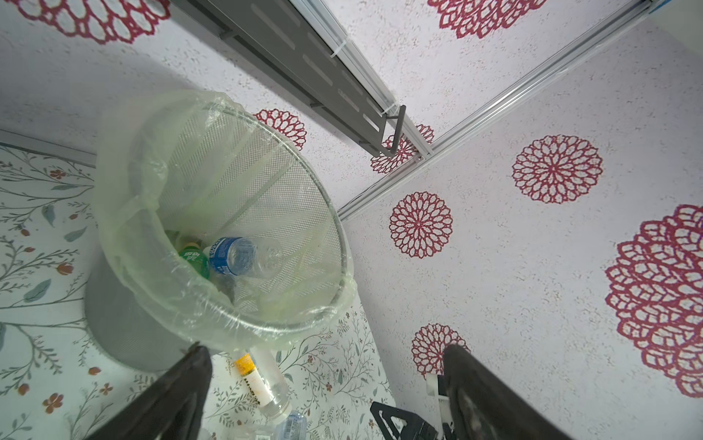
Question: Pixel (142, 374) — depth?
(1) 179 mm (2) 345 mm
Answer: (2)

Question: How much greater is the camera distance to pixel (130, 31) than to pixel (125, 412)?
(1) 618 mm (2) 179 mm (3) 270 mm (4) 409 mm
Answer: (3)

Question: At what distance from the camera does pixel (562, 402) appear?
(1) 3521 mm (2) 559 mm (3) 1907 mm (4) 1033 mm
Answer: (2)

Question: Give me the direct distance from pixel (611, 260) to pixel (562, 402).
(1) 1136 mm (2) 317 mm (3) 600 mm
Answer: (2)

